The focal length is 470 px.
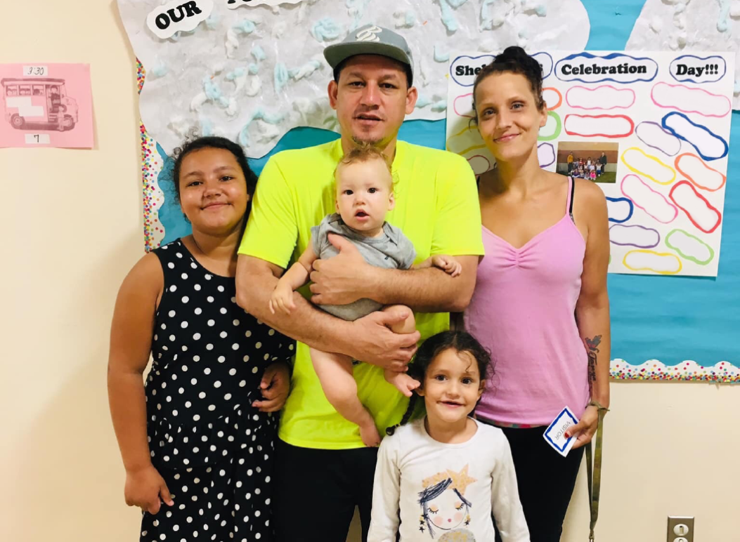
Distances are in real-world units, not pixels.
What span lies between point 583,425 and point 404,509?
584mm

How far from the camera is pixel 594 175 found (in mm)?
1592

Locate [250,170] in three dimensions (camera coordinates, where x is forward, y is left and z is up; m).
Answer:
(1.39, 0.35, 0.30)

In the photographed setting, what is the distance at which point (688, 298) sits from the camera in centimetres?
163

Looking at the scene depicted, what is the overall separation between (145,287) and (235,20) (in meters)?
0.93

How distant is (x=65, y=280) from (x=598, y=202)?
1.80m

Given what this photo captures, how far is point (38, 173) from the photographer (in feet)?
5.40

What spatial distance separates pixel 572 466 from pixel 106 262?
1675 mm

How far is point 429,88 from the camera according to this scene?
157 centimetres

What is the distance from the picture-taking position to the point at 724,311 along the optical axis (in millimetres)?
1635

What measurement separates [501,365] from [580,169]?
2.41 ft

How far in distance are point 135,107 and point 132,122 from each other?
53mm

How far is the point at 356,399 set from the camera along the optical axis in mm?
1185

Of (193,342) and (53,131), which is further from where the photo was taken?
(53,131)

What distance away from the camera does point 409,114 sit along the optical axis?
155 cm

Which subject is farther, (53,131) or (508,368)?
(53,131)

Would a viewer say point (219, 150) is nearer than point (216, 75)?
Yes

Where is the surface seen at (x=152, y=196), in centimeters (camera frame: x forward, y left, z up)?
(162, 74, 25)

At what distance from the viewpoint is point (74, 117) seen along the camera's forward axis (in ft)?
5.30

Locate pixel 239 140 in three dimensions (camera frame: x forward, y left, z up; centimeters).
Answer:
(159, 44, 44)

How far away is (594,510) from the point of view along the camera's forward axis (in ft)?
4.94
